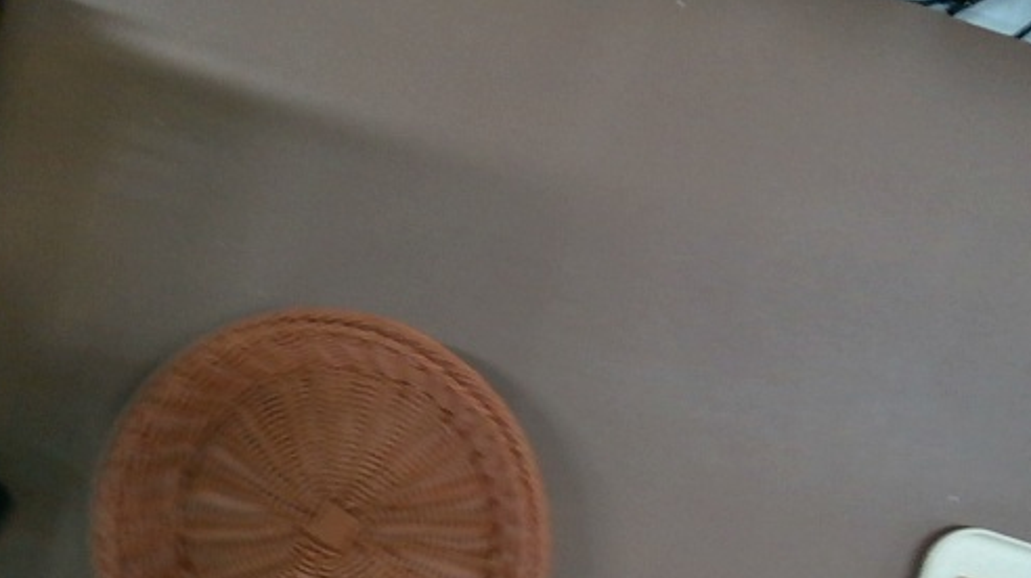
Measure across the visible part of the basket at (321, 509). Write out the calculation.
Real size: about 29.1 cm
Opposite edges: (93, 536), (547, 536)
Size in pixels = 547 - 93 = 454 px
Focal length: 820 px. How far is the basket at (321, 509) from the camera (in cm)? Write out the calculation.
Depth = focal length * real size / size in pixels = 820 * 29.1 / 454 = 52.6 cm
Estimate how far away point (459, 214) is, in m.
0.56
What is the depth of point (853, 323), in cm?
56.8
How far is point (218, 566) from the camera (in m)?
0.56
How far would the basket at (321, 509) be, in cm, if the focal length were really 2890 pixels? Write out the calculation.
Depth = focal length * real size / size in pixels = 2890 * 29.1 / 454 = 185.2 cm
